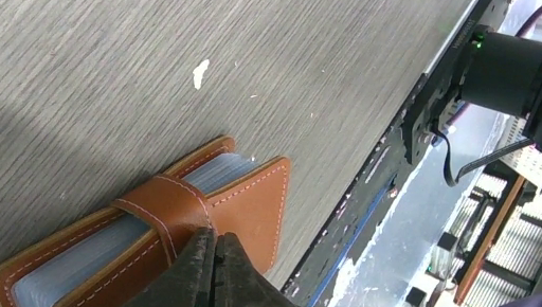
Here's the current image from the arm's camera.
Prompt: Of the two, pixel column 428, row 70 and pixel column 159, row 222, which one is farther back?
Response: pixel column 428, row 70

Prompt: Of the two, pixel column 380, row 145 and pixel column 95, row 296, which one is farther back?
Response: pixel column 380, row 145

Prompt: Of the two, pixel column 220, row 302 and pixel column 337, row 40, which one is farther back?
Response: pixel column 337, row 40

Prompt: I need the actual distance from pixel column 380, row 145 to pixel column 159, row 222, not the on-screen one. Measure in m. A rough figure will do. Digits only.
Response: 0.26

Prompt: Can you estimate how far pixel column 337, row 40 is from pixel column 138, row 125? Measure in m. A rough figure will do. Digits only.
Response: 0.13

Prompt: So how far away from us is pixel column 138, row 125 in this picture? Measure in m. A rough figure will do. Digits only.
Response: 0.15

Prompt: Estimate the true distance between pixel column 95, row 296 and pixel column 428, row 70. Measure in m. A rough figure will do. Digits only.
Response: 0.33

